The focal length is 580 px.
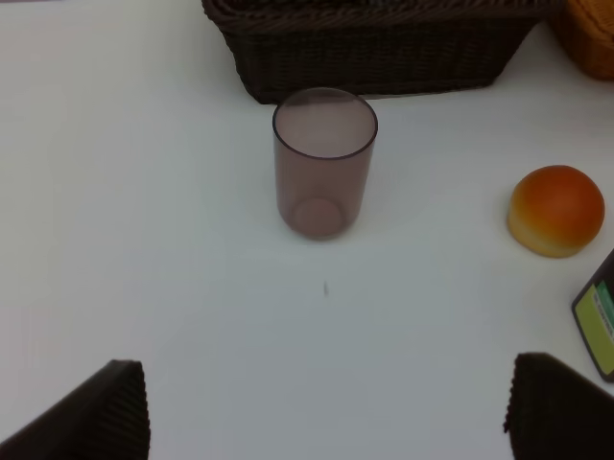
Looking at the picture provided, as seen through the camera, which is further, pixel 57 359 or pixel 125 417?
pixel 57 359

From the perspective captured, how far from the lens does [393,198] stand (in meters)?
0.464

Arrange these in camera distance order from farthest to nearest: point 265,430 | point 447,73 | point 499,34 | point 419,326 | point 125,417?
point 447,73, point 499,34, point 419,326, point 265,430, point 125,417

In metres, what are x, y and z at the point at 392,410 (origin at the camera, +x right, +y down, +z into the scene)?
(0.049, 0.108, 0.357)

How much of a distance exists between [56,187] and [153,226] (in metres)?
0.087

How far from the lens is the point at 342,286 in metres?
0.411

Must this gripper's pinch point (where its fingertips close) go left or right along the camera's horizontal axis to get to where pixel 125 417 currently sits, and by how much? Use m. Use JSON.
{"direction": "left", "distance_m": 0.038}

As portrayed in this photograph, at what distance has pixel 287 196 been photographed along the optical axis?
40.4 centimetres

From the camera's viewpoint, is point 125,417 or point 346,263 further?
point 346,263

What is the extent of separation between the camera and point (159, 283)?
0.406 m

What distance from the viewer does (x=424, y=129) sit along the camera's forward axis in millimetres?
514

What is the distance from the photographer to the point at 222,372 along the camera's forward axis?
36.8 cm

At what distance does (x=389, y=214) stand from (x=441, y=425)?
0.167m

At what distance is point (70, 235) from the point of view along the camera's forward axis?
0.428 meters

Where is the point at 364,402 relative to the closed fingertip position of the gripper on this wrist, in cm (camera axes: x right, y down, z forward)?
(2.9, 7.4, 23.6)

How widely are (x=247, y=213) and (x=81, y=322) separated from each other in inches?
5.56

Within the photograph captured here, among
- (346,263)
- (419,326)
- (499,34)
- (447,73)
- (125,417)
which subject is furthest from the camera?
(447,73)

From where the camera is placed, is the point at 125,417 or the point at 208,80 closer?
the point at 125,417

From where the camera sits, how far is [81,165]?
1.541 ft

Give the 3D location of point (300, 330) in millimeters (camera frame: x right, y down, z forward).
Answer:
(-8, 64, 388)

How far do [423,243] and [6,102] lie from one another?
1.233ft

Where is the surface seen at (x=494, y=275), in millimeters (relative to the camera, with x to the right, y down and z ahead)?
(132, 30, 423)

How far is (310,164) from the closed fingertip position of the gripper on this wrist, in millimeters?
244

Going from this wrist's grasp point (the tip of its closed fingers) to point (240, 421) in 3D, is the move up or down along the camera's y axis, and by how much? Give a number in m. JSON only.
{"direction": "down", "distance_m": 0.082}

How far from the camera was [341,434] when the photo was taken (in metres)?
0.347

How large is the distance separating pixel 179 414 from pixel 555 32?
0.518 meters

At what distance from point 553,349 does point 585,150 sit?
204 mm
